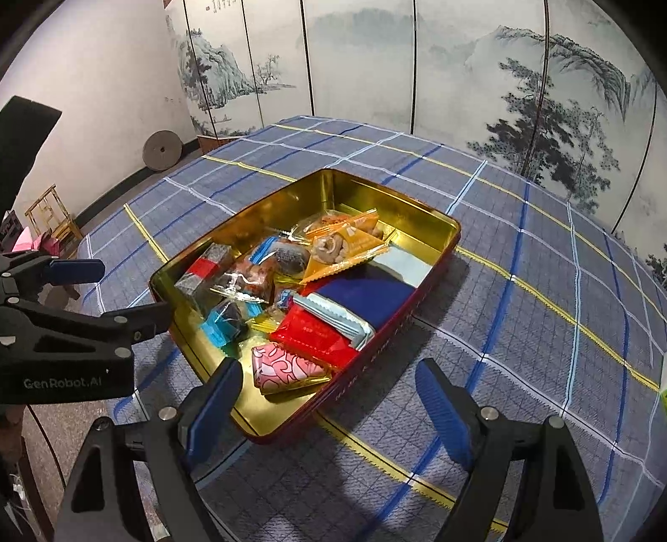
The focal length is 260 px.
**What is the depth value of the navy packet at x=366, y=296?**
The navy packet at x=366, y=296 sits about 0.175 meters away.

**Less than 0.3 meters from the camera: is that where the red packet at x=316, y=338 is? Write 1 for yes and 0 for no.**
1

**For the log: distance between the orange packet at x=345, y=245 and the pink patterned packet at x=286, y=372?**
~0.097 meters

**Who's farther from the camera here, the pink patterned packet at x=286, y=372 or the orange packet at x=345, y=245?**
The more distant is the orange packet.

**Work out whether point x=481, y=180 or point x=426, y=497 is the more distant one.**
point x=481, y=180

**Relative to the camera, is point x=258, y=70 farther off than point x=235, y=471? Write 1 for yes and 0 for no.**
1

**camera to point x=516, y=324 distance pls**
Somewhere near 0.193 meters.

